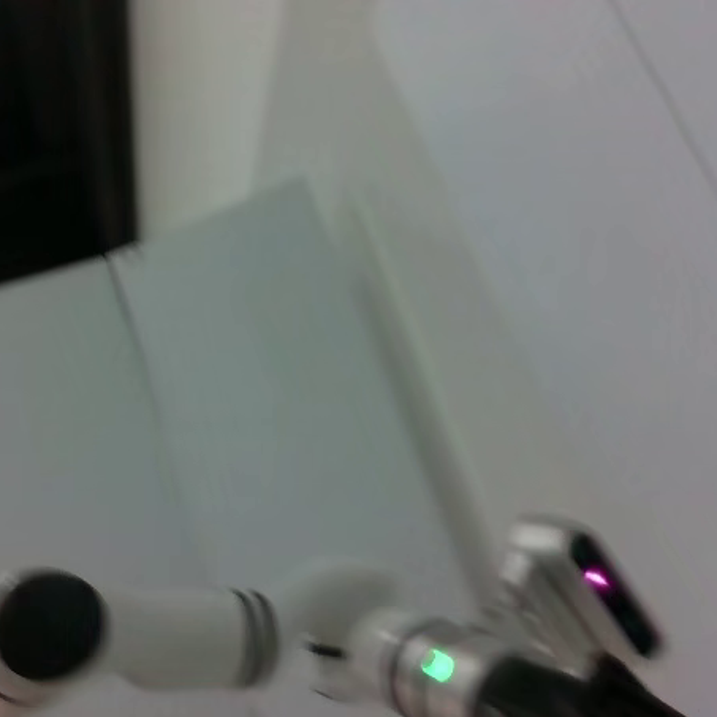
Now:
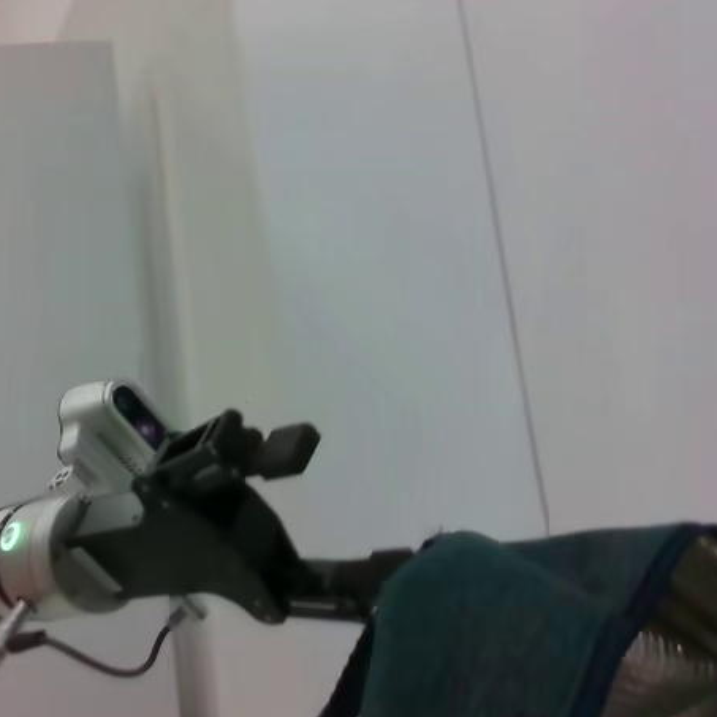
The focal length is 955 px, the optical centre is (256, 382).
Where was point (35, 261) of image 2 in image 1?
[294, 393]
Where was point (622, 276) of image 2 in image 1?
out of view
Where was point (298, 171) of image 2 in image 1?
[517, 247]
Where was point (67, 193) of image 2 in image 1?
[304, 324]
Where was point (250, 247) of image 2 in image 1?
[492, 327]
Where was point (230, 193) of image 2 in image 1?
[456, 282]
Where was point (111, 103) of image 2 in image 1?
[319, 230]
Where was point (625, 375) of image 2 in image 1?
out of view
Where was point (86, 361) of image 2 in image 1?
[366, 471]
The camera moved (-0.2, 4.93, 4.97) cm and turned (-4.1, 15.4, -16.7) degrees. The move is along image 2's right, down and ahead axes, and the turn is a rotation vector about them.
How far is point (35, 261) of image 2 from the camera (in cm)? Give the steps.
Same point in image 1: (294, 393)
Lens distortion: small
With the camera's turn undone = (294, 393) rotated by (4.1, -15.4, 16.7) degrees = (42, 297)
Shift in y = 297 - 261 = 36 px
Pixels from centre = 297 - 382 = -85 px
Depth = (focal length * move down - pixels from centre * move ahead) / shift = (955 * 4.93 - (-85) * 4.97) / 36 = (4708.15 - (-422.45)) / 36 = 5130.6 / 36 = 142.5 cm
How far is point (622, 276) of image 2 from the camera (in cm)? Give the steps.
Same point in image 1: out of view, so can't triangulate
Estimated depth ~ 63.0 cm
